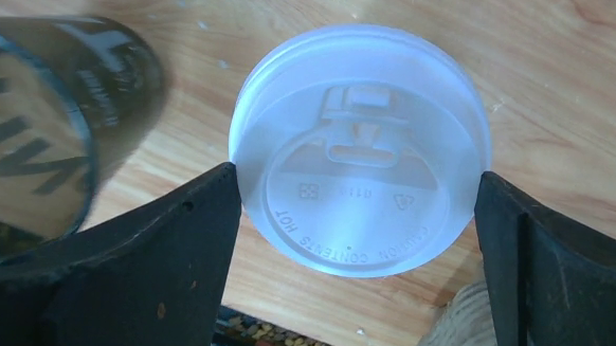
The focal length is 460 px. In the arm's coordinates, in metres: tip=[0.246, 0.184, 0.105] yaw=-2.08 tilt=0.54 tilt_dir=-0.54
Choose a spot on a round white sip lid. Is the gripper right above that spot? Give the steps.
Round white sip lid: pixel (355, 207)
Spot straight below the gripper: (357, 175)
Gap right in the image ≈ 0.000 m
Gap up in the image ≈ -0.006 m
Image right, in the arm's axes = (cos(yaw), sin(yaw)) = (cos(-2.08), sin(-2.08)) = (-0.487, -0.873)
Image up, in the arm's axes = (-sin(yaw), cos(yaw)) = (0.873, -0.487)
Move = gap right × image right + gap up × image up = 0.000 × (-0.487, -0.873) + (-0.006) × (0.873, -0.487) = (-0.005, 0.003) m
Goal = tip + move = (0.246, 0.184) + (-0.005, 0.003) = (0.241, 0.187) m
Distance to move = √((-0.005)² + 0.003²) = 0.006 m
Lined up (within 0.02 m)? 0.006 < 0.02, so yes
